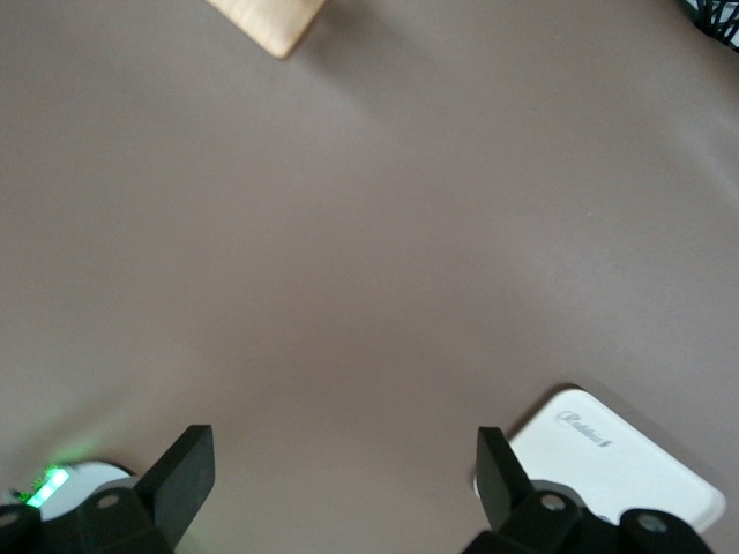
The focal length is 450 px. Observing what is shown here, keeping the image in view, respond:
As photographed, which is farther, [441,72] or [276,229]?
[276,229]

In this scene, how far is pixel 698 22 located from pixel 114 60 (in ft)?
2.241

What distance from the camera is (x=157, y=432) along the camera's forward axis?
0.665 metres

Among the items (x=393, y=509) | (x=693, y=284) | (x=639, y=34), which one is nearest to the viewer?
(x=639, y=34)

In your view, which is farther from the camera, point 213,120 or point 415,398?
point 415,398

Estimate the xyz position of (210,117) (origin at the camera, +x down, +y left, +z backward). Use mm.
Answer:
(-205, 202, -553)

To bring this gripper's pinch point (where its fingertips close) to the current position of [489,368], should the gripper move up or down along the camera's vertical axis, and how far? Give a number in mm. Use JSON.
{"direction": "down", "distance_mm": 57}

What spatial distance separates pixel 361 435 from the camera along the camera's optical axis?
64.8 centimetres

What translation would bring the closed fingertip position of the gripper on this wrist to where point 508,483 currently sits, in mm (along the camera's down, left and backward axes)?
(-10, -45, 49)

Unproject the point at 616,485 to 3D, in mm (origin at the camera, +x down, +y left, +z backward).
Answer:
(296, -354, -646)

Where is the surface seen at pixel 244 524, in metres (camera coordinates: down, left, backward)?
(0.381, 0.203, -0.697)

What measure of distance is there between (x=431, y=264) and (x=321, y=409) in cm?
26.0

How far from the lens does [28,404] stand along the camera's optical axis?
665 millimetres

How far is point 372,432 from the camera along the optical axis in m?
0.646

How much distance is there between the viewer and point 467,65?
0.524 metres

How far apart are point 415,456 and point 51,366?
0.547 meters

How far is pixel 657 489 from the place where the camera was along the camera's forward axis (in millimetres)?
645

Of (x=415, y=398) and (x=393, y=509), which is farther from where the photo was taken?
(x=393, y=509)

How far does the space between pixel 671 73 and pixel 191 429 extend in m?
0.620

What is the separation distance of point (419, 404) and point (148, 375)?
39.3 cm

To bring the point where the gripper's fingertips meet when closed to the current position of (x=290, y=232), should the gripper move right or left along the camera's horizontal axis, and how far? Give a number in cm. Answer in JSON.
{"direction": "left", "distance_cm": 9.7}

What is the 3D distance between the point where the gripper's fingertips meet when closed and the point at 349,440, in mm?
516

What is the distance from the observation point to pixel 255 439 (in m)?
0.659

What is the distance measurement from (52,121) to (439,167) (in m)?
0.493

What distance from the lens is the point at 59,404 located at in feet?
2.174

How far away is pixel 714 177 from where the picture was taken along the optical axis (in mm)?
539

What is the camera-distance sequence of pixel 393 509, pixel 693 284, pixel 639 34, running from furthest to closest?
pixel 393 509, pixel 693 284, pixel 639 34
